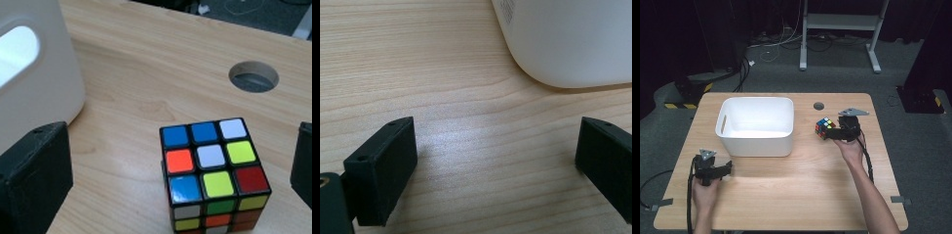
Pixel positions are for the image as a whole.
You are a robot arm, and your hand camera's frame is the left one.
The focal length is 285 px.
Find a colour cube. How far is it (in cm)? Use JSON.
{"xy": [213, 178], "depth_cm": 15.8}
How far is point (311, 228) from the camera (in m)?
0.192
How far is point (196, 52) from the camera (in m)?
0.325
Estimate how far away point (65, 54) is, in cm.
21.6
